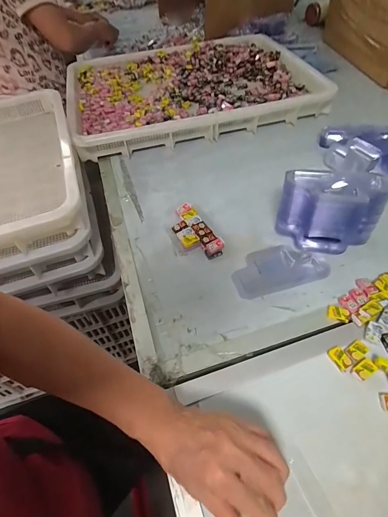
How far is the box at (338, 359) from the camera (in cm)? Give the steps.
Edges: (331, 348), (348, 369)
True size ≈ 3.3 cm
Size in pixels = √((348 − 331)² + (369 − 348)²) = 27 px
Focal length ≈ 310 px
Distance = focal length × true size / size in pixels = 310 × 3.3 / 27 = 37.9 cm
